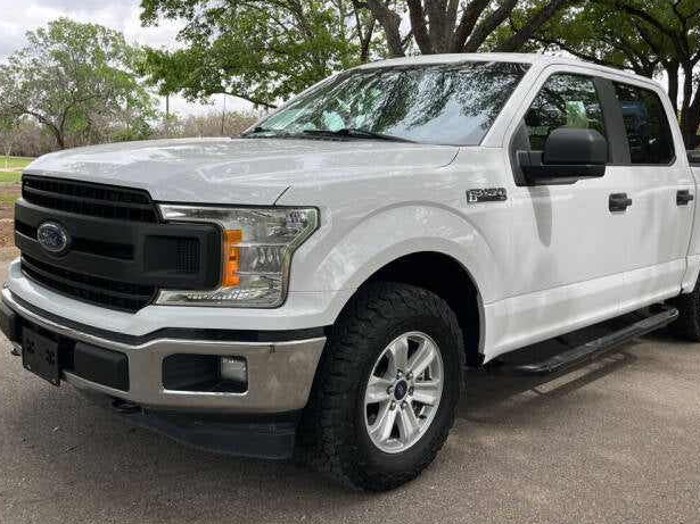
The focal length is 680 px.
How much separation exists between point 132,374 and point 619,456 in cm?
233

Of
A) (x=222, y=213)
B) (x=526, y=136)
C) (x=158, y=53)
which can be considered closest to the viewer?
(x=222, y=213)

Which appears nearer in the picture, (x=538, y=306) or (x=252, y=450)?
(x=252, y=450)

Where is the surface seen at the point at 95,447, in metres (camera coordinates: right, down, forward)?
(-1.21, 0.88, 3.29)

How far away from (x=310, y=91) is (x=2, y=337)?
2.91 meters

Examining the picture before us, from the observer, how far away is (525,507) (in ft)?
9.24

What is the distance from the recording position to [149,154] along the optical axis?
2777mm

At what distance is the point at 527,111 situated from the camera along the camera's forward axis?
11.4ft

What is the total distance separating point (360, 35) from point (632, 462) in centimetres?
1893

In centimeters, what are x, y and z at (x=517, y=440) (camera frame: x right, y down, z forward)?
(86, 91, 348)

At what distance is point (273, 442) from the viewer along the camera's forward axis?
2512 millimetres

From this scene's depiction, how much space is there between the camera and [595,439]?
352cm

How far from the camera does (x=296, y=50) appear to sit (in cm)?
1801

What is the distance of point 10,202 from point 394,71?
1619 cm

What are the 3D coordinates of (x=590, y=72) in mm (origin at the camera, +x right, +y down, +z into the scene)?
(1457, -1153, 4097)

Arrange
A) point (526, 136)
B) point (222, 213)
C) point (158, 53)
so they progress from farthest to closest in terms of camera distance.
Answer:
1. point (158, 53)
2. point (526, 136)
3. point (222, 213)

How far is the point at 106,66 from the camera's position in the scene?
52.7m

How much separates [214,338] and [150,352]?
0.75ft

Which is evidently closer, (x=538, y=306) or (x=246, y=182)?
(x=246, y=182)

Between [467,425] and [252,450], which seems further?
[467,425]

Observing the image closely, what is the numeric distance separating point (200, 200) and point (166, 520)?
127 centimetres

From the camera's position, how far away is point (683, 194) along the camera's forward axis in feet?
15.3

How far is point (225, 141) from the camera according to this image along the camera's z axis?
341 centimetres
